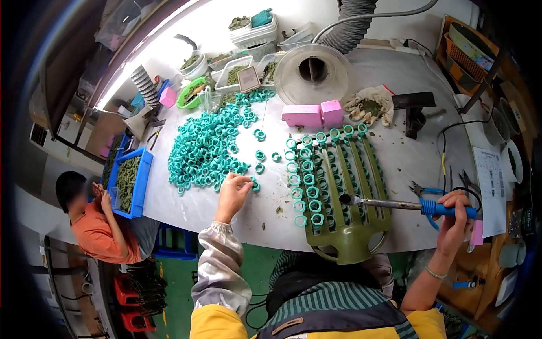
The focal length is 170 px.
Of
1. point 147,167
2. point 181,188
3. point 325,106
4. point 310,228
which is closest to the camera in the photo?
point 310,228

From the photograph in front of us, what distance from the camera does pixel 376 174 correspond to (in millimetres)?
372

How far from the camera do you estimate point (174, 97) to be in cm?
86.7

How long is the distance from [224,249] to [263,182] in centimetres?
22.2

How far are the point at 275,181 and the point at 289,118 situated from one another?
19.2cm

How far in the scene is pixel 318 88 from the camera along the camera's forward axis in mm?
524

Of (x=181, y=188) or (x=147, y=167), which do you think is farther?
(x=147, y=167)

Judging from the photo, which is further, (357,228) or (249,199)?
(249,199)

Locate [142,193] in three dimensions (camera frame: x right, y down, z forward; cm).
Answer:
(-69.1, 7.7, 67.4)

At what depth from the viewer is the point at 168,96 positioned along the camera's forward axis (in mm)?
798

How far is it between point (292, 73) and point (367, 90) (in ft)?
0.841

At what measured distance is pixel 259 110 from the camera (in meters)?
0.601

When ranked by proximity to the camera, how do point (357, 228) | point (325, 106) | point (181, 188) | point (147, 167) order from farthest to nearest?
point (147, 167) → point (181, 188) → point (325, 106) → point (357, 228)

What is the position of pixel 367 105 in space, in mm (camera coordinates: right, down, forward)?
(278, -227, 461)

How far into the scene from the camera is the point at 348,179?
1.283ft

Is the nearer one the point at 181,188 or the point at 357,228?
the point at 357,228

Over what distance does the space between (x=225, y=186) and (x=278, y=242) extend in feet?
0.648

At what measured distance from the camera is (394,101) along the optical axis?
0.390 meters

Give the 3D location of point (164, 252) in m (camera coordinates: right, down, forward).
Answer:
(-0.919, 0.592, 1.071)

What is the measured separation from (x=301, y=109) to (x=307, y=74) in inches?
7.34

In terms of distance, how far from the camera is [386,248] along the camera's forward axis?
331mm

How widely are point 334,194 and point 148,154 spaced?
0.894m

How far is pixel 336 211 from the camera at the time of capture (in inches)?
14.73
